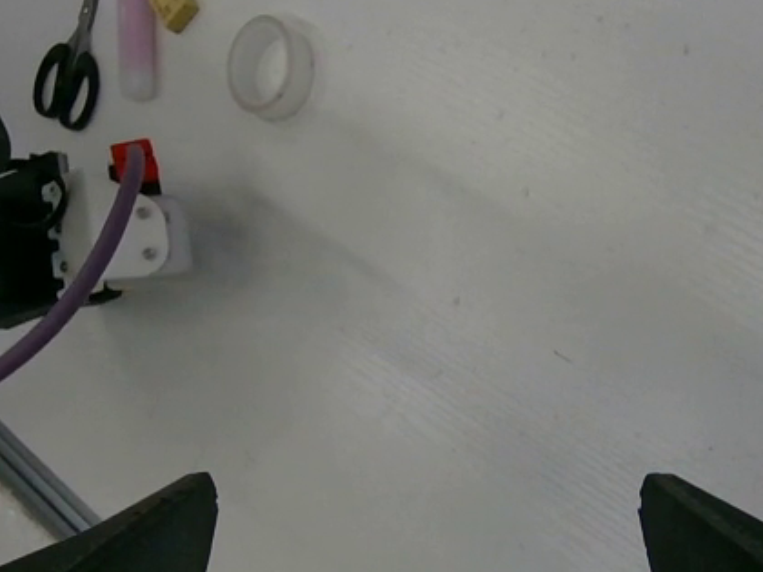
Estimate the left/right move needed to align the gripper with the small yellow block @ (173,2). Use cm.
Left 15.3 centimeters
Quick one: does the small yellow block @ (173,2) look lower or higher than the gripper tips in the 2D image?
Higher
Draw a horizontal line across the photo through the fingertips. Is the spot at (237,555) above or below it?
Below
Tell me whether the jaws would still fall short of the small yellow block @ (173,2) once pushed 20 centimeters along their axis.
Yes
